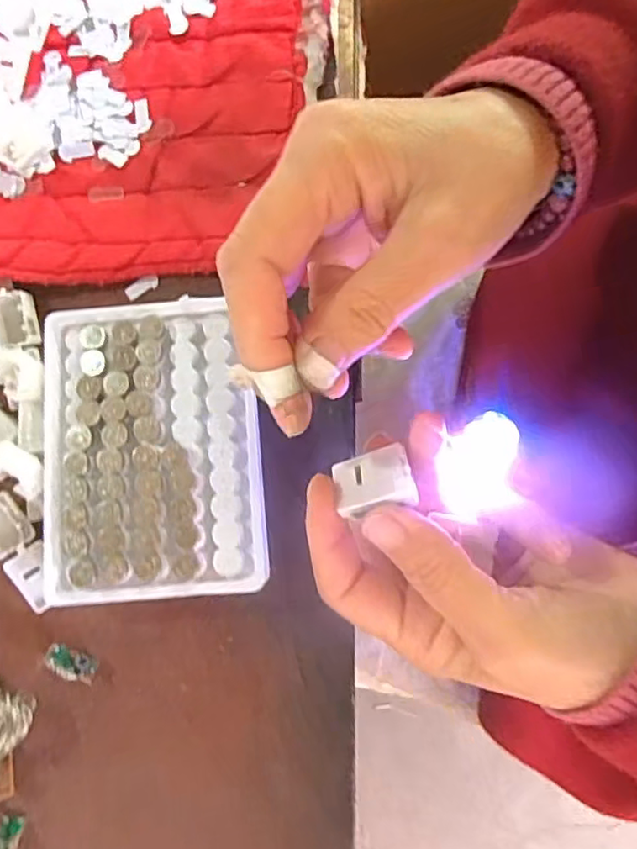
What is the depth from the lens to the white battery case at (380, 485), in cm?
21.3
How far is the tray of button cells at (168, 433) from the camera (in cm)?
28.0
